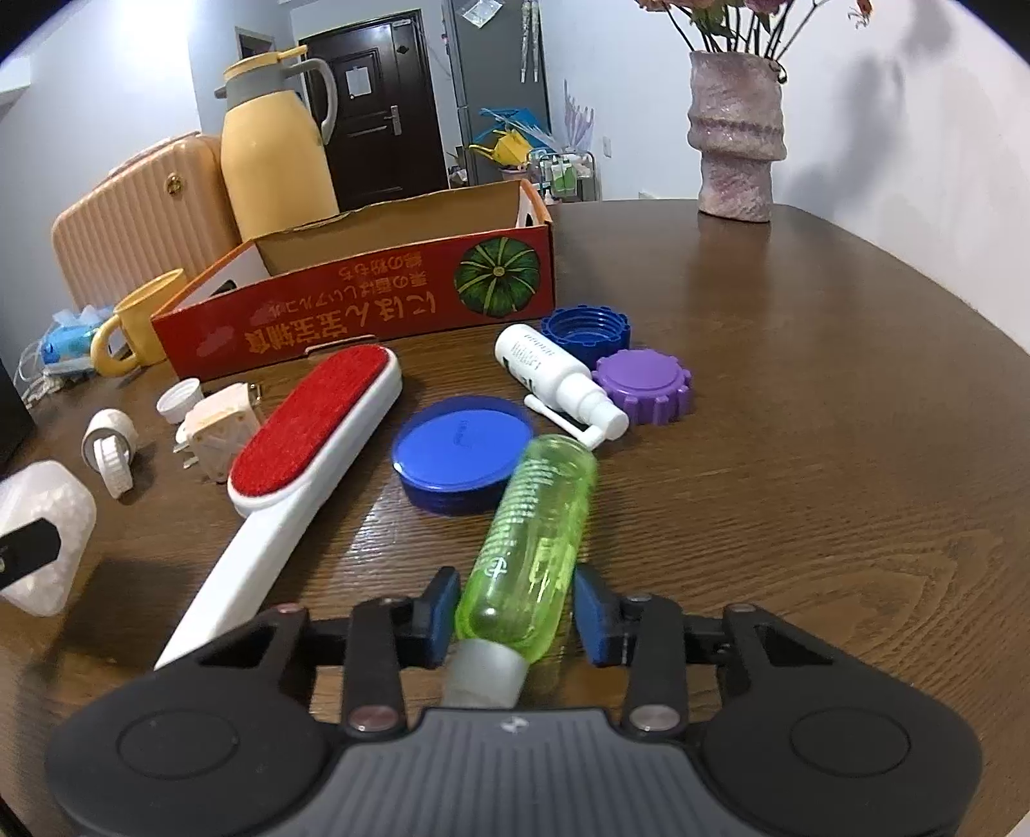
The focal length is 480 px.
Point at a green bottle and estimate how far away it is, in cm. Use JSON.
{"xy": [532, 535], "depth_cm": 13.7}
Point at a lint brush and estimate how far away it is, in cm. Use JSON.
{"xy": [309, 432], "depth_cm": 21.2}
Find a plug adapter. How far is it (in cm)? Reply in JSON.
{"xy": [223, 438], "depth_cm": 22.3}
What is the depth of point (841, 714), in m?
0.048
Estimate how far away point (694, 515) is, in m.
0.188
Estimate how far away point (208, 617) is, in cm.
14.5
